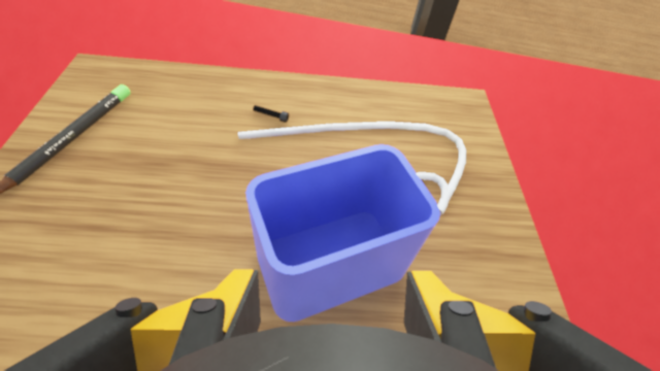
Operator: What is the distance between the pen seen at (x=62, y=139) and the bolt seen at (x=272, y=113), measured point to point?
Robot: 0.161 meters
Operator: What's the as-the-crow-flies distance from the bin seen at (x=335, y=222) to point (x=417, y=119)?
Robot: 0.141 meters
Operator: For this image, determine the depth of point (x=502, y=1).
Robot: 2.305 meters
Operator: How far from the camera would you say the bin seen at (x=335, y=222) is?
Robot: 0.251 meters
